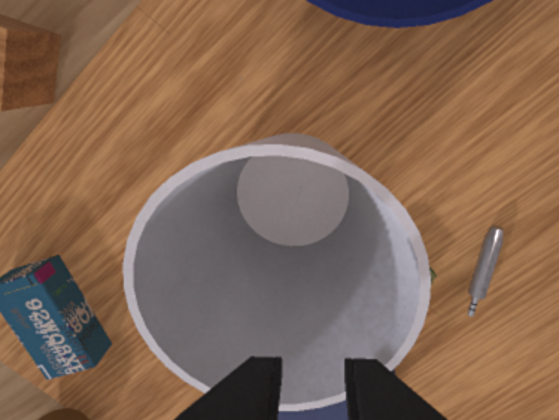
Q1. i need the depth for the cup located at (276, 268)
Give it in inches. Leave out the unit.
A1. 7.5

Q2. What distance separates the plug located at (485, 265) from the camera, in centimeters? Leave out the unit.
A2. 19.6

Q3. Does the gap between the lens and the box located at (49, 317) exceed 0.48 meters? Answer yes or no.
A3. No.

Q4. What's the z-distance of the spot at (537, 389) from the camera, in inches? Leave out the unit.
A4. 9.2

